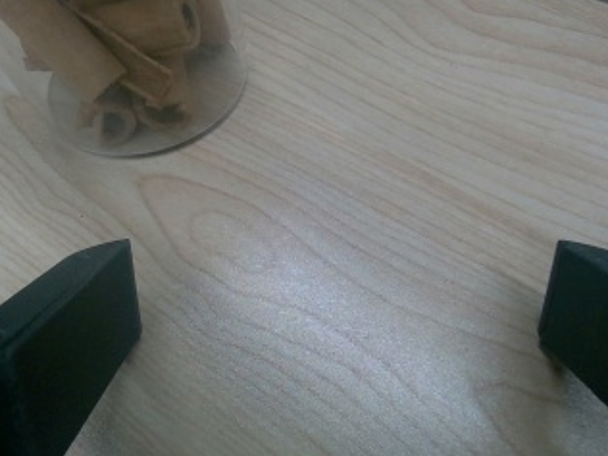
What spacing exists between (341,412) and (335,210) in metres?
0.049

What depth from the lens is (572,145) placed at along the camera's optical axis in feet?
0.393

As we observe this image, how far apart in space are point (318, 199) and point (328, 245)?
1.4cm

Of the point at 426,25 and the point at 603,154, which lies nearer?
the point at 603,154

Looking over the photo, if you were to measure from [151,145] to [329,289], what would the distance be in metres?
0.063

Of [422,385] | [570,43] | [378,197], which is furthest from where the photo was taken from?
[570,43]

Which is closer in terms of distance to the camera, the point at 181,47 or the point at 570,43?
the point at 181,47

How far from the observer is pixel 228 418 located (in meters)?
0.088

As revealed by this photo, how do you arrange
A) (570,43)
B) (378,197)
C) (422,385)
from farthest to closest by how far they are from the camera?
(570,43) > (378,197) > (422,385)

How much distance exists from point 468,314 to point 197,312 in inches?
2.50

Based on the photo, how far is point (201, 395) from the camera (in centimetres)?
9.0

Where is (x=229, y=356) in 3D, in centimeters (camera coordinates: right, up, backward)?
(-1.7, -2.9, -9.4)

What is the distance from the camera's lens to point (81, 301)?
0.064m

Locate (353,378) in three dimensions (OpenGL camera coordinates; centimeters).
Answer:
(1.1, -3.3, -9.2)

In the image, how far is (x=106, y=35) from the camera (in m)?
0.092

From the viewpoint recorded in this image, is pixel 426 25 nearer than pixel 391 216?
No

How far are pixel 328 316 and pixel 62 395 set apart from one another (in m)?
0.056

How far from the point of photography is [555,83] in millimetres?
131

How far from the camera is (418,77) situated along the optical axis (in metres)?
0.132

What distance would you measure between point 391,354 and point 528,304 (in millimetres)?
35

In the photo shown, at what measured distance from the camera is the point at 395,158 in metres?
0.118

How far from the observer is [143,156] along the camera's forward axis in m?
0.118

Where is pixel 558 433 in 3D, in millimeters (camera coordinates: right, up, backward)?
(53, -43, -86)
